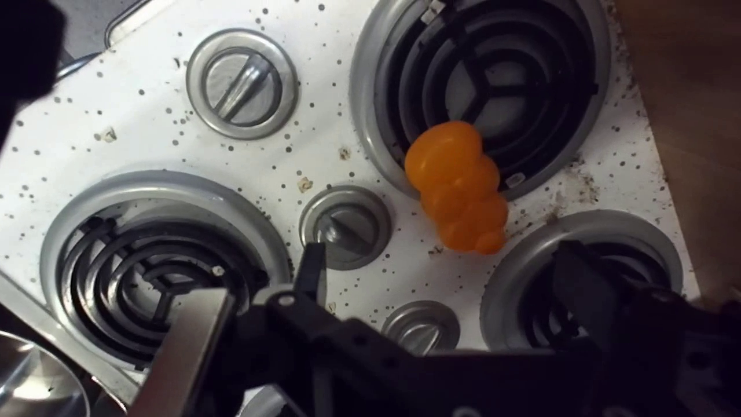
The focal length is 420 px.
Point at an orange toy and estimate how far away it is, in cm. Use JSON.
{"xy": [457, 188], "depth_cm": 21.2}
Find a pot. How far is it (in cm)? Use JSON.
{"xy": [35, 376], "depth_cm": 31.2}
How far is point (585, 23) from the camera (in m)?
0.214
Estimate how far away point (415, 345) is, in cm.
29.6
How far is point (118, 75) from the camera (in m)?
0.220
